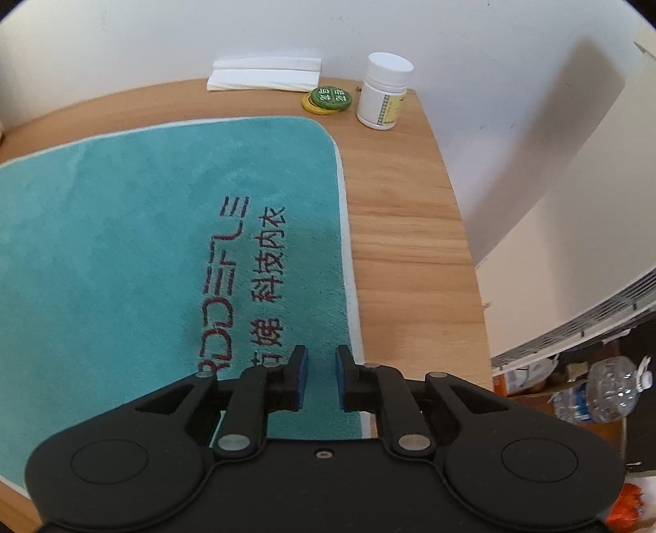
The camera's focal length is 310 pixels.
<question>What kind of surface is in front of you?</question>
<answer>A light wooden tabletop</answer>
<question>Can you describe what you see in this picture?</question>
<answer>Your black gripper is over a wooden table with a teal cloth bearing dark red lettering, a small round green-and-yellow item, a white bottle and a folded white stack near the wall, while a clear plastic bottle and other items sit below to the right.</answer>
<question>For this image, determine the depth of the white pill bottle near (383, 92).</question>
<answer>Approx. 22.4 cm</answer>
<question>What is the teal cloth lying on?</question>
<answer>The wooden table</answer>
